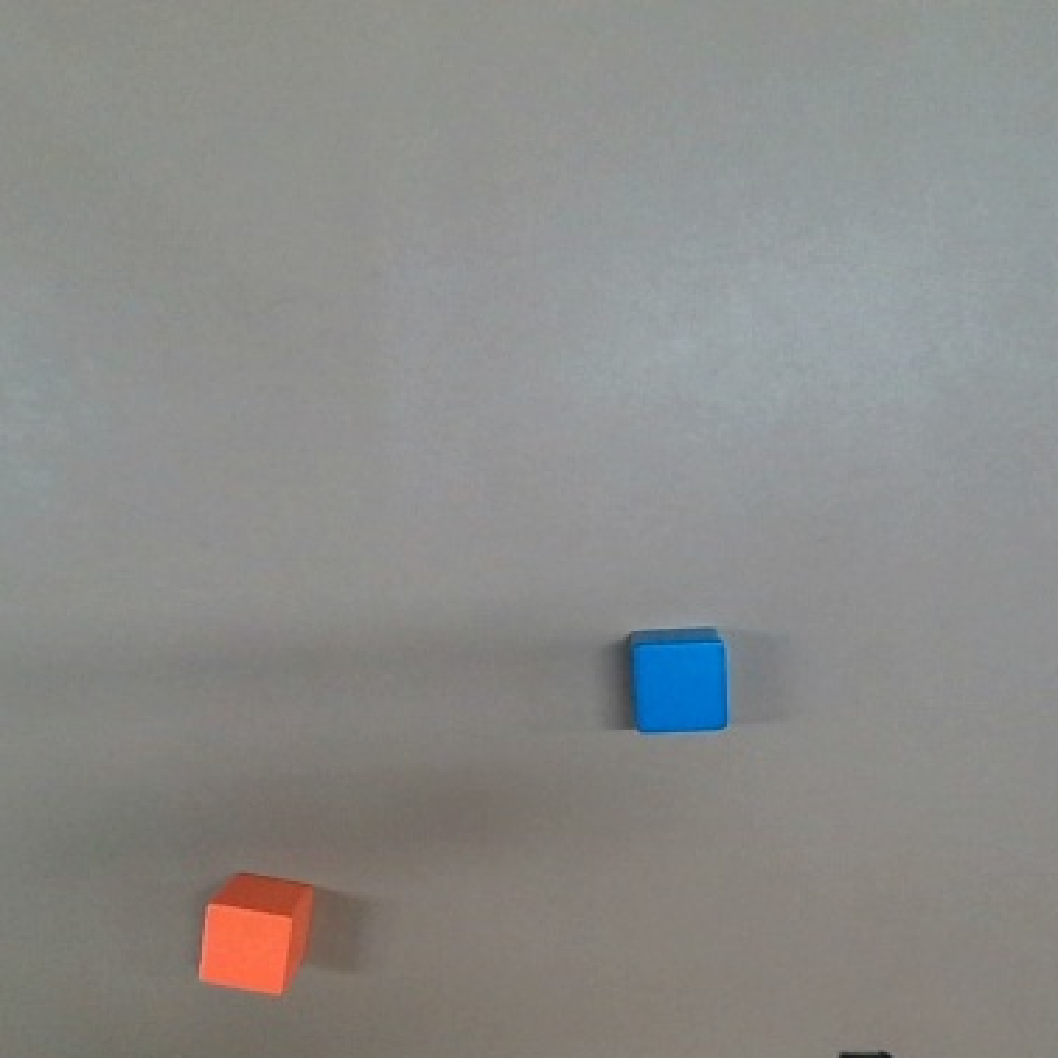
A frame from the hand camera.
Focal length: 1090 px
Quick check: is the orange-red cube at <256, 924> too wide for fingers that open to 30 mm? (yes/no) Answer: Yes
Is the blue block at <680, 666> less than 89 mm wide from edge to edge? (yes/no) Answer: Yes
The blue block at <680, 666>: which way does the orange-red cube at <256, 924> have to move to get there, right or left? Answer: Right
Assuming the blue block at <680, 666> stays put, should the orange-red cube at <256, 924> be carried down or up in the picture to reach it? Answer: Up
